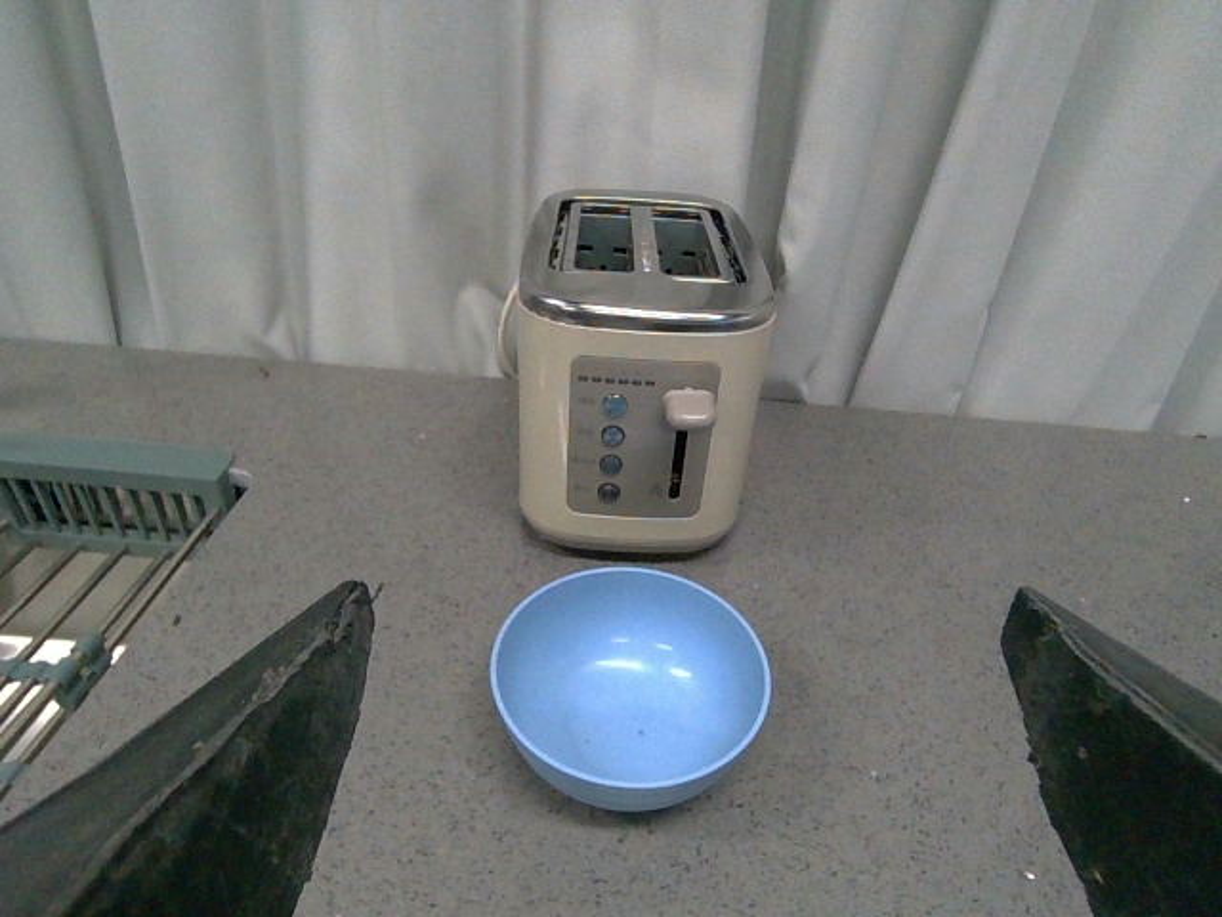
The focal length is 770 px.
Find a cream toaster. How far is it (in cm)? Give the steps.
Location: (646, 421)
Endpoints: (517, 366), (763, 378)
Size in the image = √((763 − 517)² + (378 − 366)²) = 246 px
Real size ≈ 14.6 cm
Distance from the camera = focal length × real size / size in the image = 770 × 14.6 / 246 = 45.7 cm
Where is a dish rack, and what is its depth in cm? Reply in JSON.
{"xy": [104, 516], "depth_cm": 60.5}
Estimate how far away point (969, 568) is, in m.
0.54
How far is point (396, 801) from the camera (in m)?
0.36
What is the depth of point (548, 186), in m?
0.64
